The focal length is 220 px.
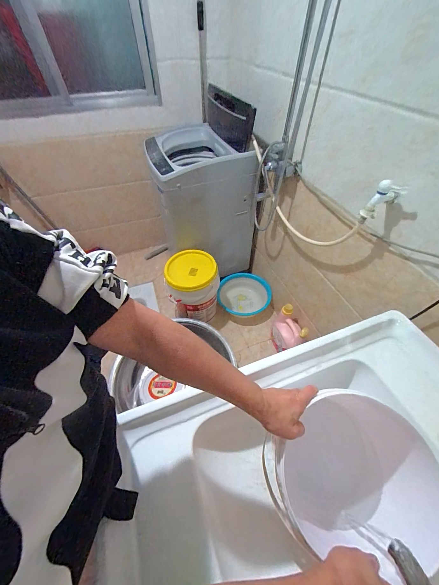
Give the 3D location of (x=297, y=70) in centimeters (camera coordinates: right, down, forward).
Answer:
(26.1, -74.3, 74.5)

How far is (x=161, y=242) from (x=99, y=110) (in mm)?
778

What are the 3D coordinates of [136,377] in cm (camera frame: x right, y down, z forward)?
(-42.9, 44.2, 115.9)

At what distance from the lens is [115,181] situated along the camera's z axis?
1413 millimetres

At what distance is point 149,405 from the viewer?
464 millimetres

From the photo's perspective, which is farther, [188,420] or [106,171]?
[106,171]

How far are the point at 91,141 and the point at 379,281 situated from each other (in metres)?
1.526

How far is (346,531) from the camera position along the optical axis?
0.386 meters

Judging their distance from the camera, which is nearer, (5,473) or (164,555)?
(5,473)

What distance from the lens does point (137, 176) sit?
137.8cm

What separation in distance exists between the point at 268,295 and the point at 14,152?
5.576 ft

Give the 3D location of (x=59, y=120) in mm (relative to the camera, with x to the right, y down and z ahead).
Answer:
(-822, -884, 1142)

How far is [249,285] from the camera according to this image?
1500mm

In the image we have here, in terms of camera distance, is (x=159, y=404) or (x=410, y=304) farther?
(x=410, y=304)

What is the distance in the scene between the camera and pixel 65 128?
46.20 inches

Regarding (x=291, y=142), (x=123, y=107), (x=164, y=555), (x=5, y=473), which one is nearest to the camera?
(x=5, y=473)

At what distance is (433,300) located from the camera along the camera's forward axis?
0.576 m

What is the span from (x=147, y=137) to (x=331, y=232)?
1.103 m

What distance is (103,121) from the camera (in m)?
1.169

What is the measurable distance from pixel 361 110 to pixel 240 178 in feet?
1.683

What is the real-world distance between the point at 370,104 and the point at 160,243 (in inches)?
53.39

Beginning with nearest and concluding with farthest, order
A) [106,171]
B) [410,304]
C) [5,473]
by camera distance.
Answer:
[5,473], [410,304], [106,171]

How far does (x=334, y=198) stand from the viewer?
80.1 cm
